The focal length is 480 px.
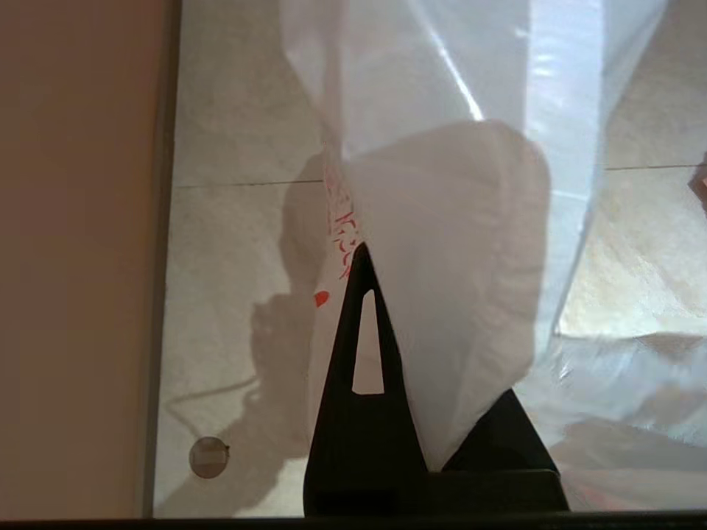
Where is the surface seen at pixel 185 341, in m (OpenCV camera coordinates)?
(-0.270, 0.123, 0.770)

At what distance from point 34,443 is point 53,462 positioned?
41mm

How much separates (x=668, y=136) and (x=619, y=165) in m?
0.090

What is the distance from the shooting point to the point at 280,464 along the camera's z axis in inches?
28.58

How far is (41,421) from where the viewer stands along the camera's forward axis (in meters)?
0.511

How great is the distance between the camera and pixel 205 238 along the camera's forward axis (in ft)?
2.641

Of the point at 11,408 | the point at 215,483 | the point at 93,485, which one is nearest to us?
the point at 11,408

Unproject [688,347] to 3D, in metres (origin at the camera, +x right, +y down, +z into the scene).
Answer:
(0.470, 0.116, 0.671)

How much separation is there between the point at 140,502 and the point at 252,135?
60.9 centimetres

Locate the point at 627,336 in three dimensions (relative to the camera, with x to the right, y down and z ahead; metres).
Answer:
(0.398, 0.104, 0.695)

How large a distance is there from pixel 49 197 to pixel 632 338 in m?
0.781

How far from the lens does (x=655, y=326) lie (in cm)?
69.2

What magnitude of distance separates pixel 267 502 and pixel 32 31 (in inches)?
26.85

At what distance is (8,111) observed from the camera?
48.7cm

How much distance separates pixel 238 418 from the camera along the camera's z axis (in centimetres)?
74.1

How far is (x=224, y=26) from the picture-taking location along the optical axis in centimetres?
89.1

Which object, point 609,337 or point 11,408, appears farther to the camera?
point 609,337

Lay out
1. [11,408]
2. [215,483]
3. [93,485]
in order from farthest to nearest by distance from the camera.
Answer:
[215,483]
[93,485]
[11,408]

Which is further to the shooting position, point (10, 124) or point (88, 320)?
point (88, 320)

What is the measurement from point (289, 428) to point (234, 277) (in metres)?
0.255

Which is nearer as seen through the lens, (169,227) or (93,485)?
(93,485)

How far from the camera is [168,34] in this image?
868 mm

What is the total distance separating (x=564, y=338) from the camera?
2.322 ft
